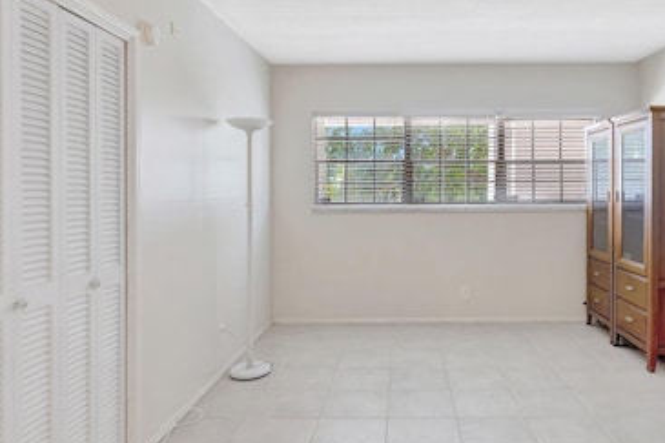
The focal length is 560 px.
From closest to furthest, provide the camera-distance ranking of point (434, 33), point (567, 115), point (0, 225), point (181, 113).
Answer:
point (0, 225)
point (181, 113)
point (434, 33)
point (567, 115)

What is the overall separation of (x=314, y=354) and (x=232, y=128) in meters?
1.82

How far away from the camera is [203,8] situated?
12.2 feet

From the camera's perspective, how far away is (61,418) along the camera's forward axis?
227 cm

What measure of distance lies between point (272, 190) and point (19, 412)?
142 inches

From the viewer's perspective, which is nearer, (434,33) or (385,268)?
(434,33)

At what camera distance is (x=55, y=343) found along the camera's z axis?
224cm

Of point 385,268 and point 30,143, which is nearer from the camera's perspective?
point 30,143

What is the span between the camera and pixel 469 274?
528 centimetres

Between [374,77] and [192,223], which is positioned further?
[374,77]

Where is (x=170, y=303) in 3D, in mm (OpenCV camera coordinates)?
(-854, 445, 3223)

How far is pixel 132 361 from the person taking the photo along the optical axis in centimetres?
279

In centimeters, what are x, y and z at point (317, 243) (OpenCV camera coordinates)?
(-11, 21, 547)

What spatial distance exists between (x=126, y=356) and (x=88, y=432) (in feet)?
1.28

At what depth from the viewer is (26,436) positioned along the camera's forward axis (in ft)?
6.82

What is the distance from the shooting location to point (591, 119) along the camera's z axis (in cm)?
513

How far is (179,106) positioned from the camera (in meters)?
3.35

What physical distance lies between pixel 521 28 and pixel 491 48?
0.61m

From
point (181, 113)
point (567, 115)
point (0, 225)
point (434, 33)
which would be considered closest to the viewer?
point (0, 225)

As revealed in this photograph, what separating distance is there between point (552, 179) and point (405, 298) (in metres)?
1.84

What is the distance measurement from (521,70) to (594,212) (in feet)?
5.02

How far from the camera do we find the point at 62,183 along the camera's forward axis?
2.27 m

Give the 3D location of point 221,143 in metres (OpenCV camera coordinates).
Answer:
(-0.74, -0.54, 4.08)
